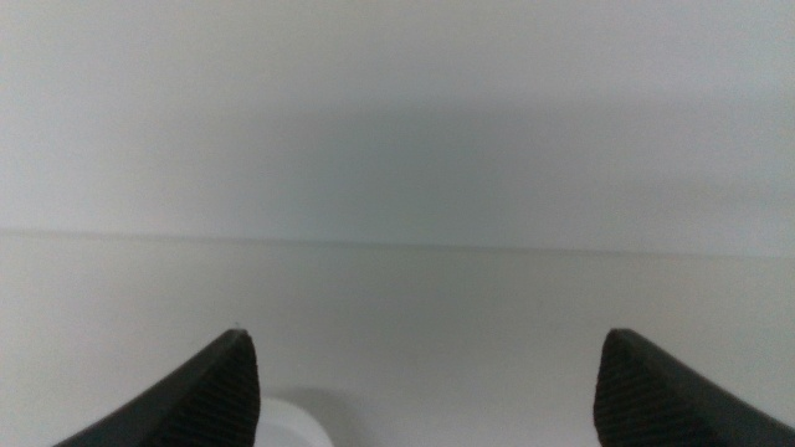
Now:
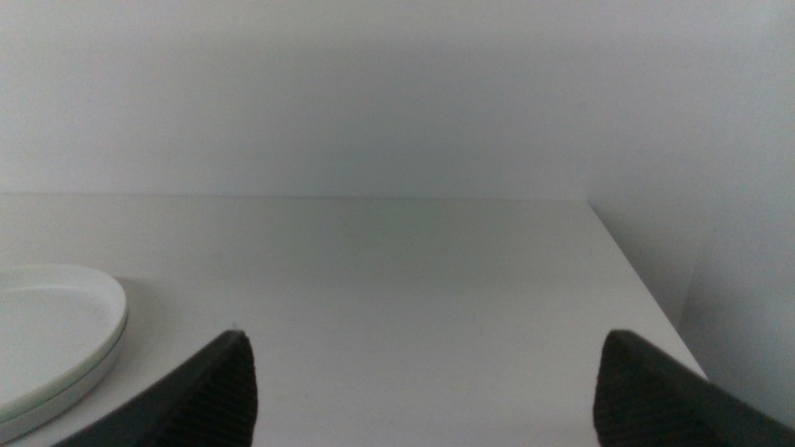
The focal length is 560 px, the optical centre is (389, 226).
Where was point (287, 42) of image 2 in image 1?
[481, 106]
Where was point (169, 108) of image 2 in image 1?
[351, 171]
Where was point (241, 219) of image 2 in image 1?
[435, 288]
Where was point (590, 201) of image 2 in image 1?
out of view
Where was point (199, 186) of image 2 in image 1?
[385, 236]
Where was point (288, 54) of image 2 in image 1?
[482, 117]
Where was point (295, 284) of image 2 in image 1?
[508, 420]
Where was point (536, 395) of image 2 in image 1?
out of view
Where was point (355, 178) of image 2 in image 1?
[558, 231]
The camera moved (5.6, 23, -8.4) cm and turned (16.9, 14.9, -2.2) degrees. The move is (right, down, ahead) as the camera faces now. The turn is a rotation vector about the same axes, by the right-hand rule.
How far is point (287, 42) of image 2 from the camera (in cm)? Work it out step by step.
In image 1: (481, 106)
Lens distortion: small
With the camera's turn undone = (481, 106) rotated by (-16.9, -14.9, 2.2) degrees = (334, 275)
Shift in y = 275 - 42 = 233 px
Pixels from centre = 275 - 226 = 49 px
Depth = (focal length * move down - pixels from centre * move ahead) / shift = (560 * 23 - 49 * (-8.4)) / 233 = (12880 - (-411.6)) / 233 = 13291.6 / 233 = 57.0 cm
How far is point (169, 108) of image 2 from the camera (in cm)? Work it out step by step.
In image 1: (351, 171)
Lens distortion: small
With the camera's turn undone = (351, 171) rotated by (-16.9, -14.9, 2.2) degrees = (195, 336)
Shift in y = 336 - 108 = 228 px
Pixels from centre = 336 - 226 = 110 px
Depth = (focal length * move down - pixels from centre * move ahead) / shift = (560 * 23 - 110 * (-8.4)) / 228 = (12880 - (-924)) / 228 = 13804 / 228 = 60.5 cm
